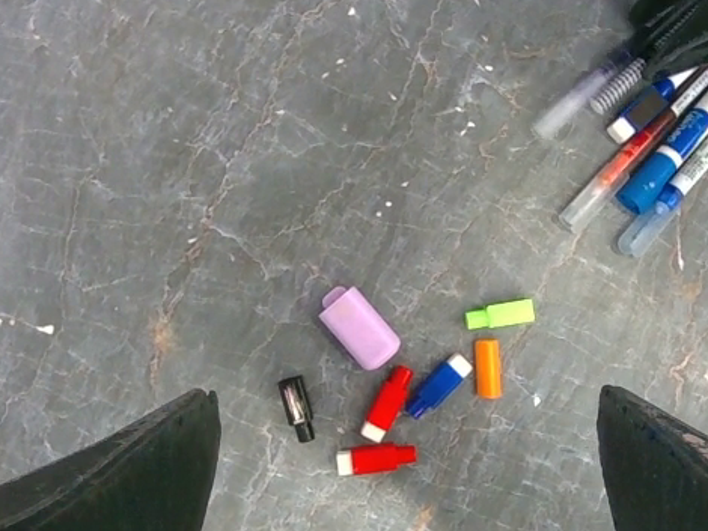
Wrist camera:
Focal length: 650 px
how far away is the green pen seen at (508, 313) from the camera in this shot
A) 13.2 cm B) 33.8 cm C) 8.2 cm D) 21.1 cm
B
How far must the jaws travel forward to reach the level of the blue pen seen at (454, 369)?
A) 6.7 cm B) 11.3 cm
B
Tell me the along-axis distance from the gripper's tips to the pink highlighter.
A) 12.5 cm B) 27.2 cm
A
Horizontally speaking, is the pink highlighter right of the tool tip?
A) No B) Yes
A
